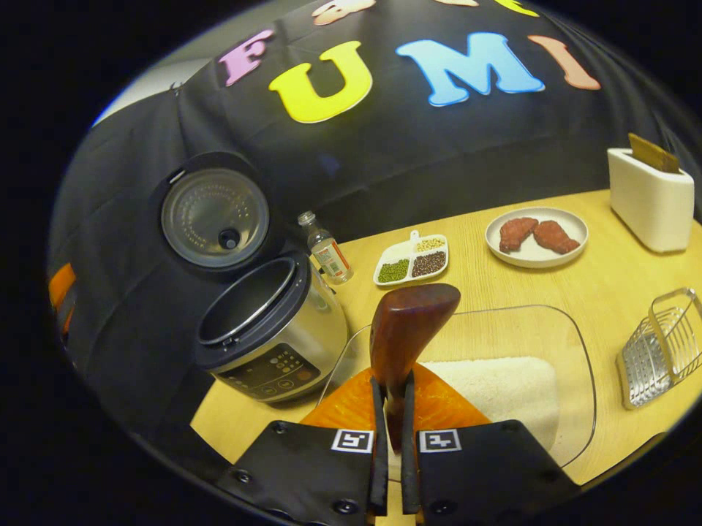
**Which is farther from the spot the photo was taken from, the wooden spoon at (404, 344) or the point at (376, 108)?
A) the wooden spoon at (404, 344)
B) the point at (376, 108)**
B

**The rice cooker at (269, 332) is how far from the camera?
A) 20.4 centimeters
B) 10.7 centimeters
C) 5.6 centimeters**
A

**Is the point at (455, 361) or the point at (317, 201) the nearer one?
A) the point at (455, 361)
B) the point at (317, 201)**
A

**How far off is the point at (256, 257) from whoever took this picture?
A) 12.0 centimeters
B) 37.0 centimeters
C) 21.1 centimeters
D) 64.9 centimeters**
B

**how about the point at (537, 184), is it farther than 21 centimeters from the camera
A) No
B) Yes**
B

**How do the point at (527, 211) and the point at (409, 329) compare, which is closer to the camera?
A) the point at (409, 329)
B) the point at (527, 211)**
A

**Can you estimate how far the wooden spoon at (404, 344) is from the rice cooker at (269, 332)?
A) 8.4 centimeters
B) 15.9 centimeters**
B

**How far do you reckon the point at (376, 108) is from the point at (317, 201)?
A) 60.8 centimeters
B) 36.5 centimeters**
B

